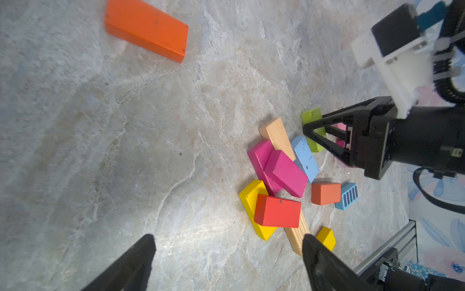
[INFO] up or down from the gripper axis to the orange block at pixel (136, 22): up
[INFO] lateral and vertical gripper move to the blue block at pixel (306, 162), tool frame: right: 11.1 cm, down: 3.4 cm
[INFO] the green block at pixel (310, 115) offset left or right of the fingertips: right: 12.3 cm
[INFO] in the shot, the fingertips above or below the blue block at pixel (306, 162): below
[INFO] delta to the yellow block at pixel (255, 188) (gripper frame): right: 3.1 cm, down: 3.4 cm, forward: 8.4 cm
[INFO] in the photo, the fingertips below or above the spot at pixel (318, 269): above
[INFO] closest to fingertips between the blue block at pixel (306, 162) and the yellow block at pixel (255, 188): the yellow block
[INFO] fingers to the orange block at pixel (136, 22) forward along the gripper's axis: 9.7 cm
